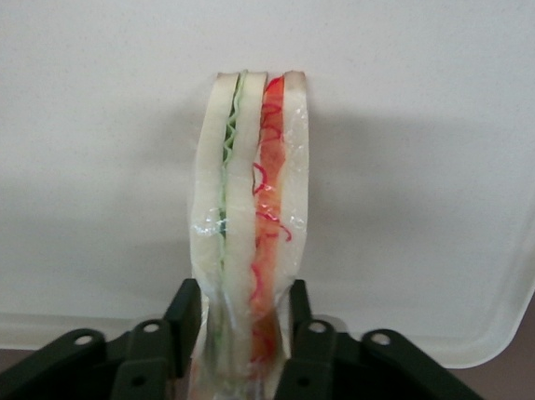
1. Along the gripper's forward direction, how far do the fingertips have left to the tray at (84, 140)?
4.4 cm
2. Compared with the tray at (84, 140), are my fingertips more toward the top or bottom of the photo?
bottom
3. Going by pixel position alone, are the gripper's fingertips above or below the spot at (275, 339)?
above
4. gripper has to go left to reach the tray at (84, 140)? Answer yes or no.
yes
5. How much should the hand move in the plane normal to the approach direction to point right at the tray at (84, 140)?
left 9.0 cm and up 6.9 cm
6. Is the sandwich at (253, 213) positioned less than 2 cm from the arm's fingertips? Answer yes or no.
no
